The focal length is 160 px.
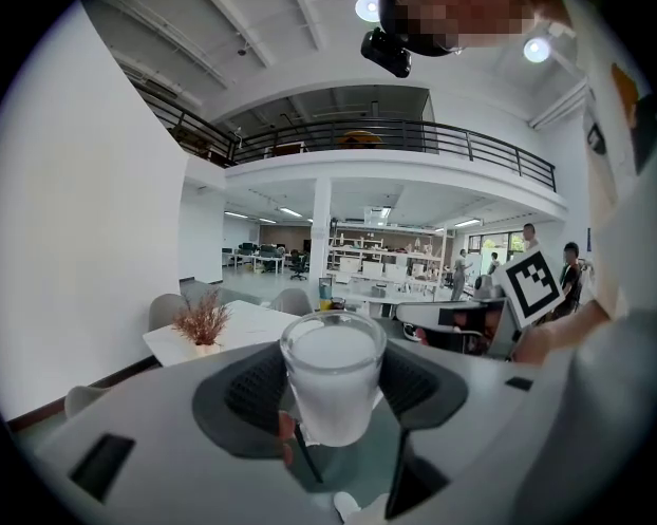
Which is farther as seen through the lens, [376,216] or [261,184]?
[261,184]

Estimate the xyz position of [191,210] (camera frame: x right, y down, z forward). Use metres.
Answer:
(-3.635, -1.371, 3.379)

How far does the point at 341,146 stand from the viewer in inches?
106.78

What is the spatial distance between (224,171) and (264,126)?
3657 millimetres

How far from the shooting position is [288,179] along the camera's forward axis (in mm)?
2726

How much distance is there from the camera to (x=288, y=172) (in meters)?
2.712

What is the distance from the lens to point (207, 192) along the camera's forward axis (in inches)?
145.42

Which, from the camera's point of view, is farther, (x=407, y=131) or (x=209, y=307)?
(x=407, y=131)

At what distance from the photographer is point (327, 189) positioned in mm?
2558

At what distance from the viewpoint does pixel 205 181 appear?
2615 mm

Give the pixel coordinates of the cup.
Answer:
[332, 377]

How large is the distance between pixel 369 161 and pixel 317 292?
7.747 feet

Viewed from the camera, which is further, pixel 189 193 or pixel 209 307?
pixel 189 193

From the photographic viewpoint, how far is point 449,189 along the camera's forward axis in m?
2.266

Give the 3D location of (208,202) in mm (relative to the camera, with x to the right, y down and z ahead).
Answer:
(-3465, -1737, 3829)

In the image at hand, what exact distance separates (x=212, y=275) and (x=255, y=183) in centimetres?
316.9

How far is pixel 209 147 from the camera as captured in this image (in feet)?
8.990

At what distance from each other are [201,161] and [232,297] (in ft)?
9.633
